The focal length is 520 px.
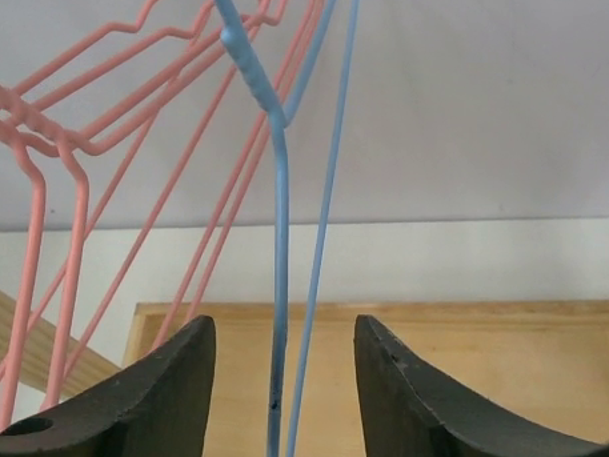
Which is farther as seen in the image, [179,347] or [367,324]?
[367,324]

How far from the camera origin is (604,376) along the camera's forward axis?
0.539 metres

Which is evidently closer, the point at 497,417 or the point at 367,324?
the point at 497,417

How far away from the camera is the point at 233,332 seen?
2.041 ft

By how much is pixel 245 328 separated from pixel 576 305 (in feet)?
1.185

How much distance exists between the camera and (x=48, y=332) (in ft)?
1.291

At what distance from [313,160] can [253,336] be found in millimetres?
217

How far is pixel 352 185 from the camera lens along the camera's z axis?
621mm

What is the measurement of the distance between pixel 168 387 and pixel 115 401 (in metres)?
0.011

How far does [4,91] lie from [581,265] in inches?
24.82

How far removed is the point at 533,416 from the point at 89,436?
0.560 meters

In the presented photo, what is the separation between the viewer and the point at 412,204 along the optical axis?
64.4 cm

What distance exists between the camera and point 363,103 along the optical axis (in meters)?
0.508

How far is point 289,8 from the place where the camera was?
0.430m

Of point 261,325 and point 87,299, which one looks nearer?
point 261,325

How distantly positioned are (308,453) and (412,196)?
0.316 meters

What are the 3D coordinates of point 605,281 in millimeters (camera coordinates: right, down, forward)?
(345, 61, 598)

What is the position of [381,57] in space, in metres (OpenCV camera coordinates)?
(0.067, -0.149, 0.462)

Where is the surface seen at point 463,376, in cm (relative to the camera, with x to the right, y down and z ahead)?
(17.1, 16.0, 55.9)

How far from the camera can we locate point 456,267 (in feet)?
2.071

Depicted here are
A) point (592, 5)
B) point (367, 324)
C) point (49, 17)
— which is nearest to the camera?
point (367, 324)

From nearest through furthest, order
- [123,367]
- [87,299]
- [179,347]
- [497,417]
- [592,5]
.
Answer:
[497,417] < [179,347] < [592,5] < [123,367] < [87,299]

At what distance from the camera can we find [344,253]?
662 millimetres
